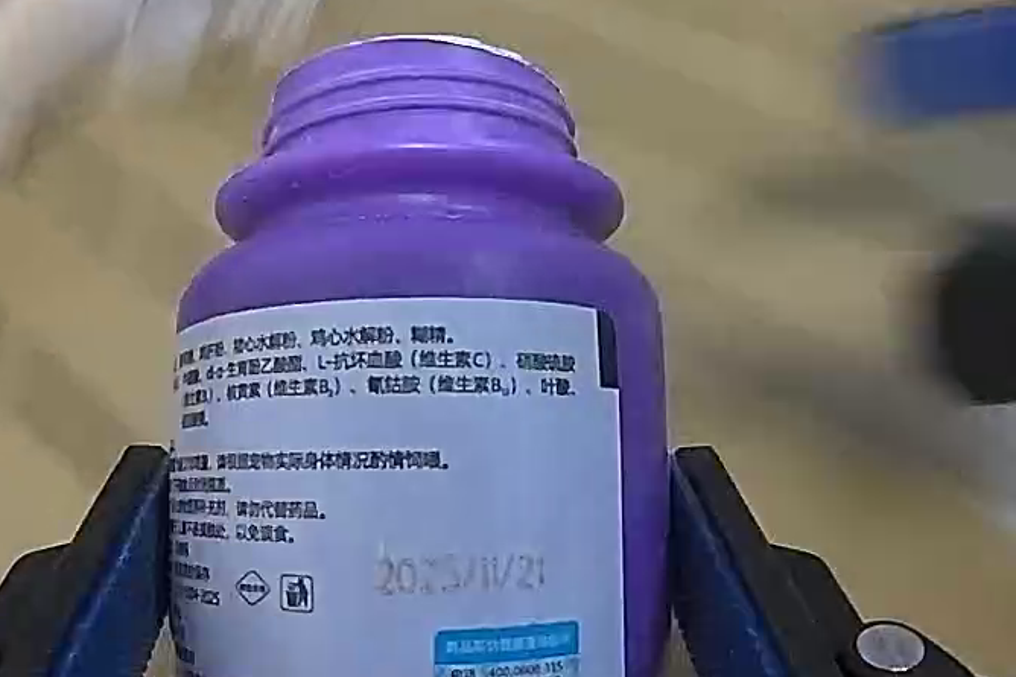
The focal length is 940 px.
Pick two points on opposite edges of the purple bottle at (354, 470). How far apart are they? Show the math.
Actual span: about 5.3 cm
Edges: (174, 470), (665, 470)
Span in the image = 665 - 174 = 491 px
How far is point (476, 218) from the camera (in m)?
0.096
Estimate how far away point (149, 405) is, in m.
0.253
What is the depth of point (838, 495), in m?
0.201
